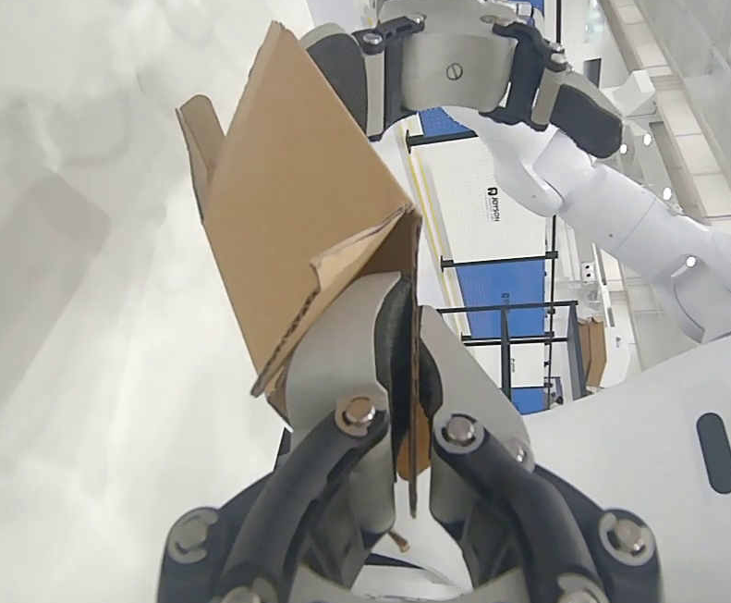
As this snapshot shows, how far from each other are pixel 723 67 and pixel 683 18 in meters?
0.967

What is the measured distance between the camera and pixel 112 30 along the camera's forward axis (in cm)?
28.1

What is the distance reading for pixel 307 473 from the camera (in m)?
0.078

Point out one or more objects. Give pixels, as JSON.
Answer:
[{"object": "carton", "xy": [294, 205]}]

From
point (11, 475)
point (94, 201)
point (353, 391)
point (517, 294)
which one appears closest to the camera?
point (353, 391)

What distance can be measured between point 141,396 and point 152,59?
0.735 feet

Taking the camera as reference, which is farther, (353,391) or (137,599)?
(137,599)

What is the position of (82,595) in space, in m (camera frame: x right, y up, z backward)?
(-0.151, -0.156, -0.238)

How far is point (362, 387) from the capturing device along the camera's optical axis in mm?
93

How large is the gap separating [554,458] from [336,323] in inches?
17.06

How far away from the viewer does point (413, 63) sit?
0.729ft

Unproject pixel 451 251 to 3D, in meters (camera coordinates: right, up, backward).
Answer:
(0.777, 0.455, -3.977)

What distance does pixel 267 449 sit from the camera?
1.403ft

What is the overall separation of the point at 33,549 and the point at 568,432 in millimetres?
454

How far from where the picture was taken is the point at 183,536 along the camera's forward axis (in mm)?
74

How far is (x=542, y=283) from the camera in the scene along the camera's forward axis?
147.76 inches

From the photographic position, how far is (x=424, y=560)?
1.569 feet

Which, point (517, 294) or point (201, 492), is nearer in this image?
point (201, 492)
